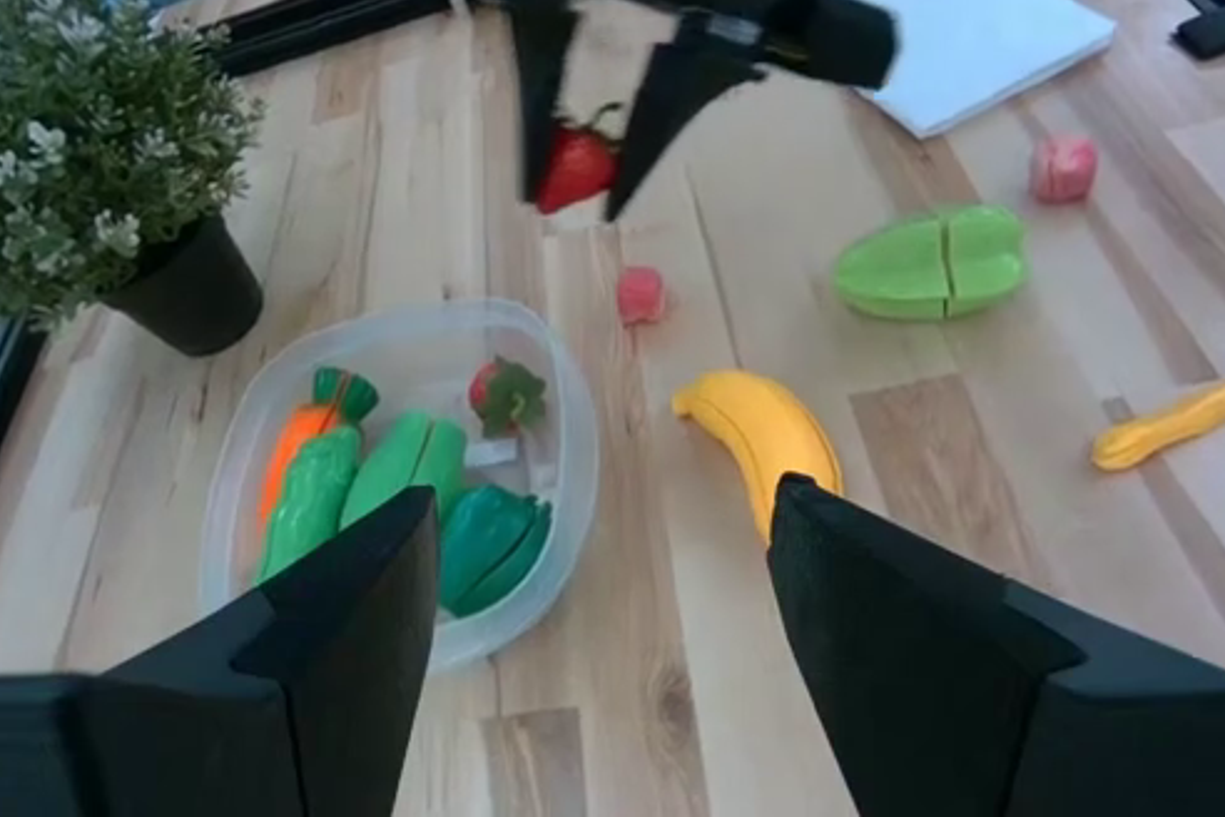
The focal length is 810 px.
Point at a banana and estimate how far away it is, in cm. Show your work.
Location: (733, 402)
Edges: (735, 460), (806, 409)
Apparent span = √((806 - 735)² + (460 - 409)²) = 87 px
Physical span ≈ 3.5 cm
Distance = focal length × physical span / apparent span = 810 × 3.5 / 87 = 32.6 cm
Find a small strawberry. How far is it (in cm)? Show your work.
Location: (578, 178)
Edges: (553, 150), (615, 168)
Apparent span = √((615 - 553)² + (168 - 150)²) = 65 px
Physical span ≈ 2.5 cm
Distance = focal length × physical span / apparent span = 810 × 2.5 / 65 = 31.2 cm
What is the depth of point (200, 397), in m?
0.48
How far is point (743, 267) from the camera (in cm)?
41.1
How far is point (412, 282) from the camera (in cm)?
47.9
